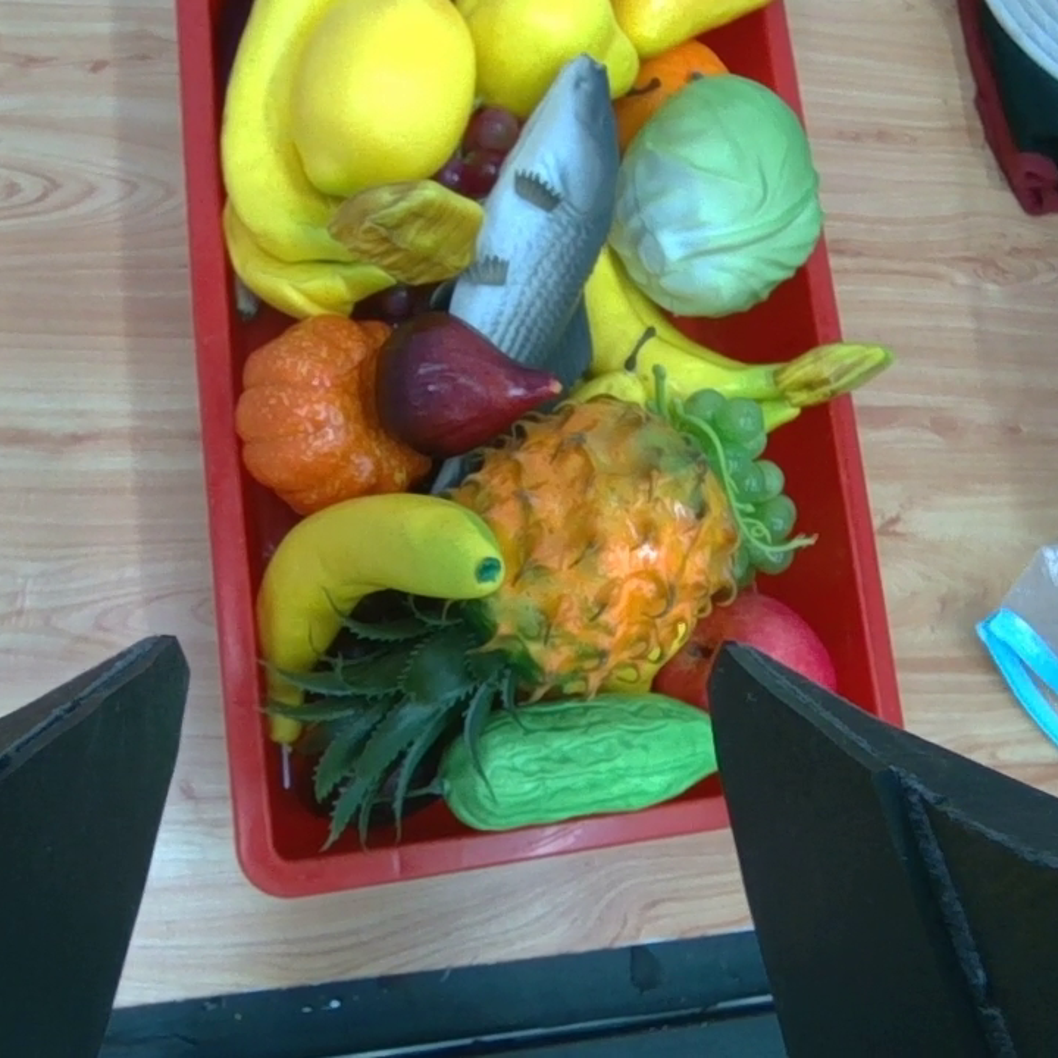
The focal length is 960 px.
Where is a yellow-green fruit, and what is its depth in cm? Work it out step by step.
Location: (382, 100)
Endpoints: (291, 99), (473, 99)
Size in the image = 473 - 291 = 182 px
Real size ≈ 6.9 cm
Distance = focal length × real size / size in the image = 960 × 6.9 / 182 = 36.4 cm
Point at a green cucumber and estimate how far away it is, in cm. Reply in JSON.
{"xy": [604, 754], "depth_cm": 36.8}
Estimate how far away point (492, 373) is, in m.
0.332
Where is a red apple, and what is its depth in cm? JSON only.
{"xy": [773, 626], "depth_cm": 42.2}
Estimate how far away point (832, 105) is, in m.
0.565
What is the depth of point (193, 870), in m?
0.420
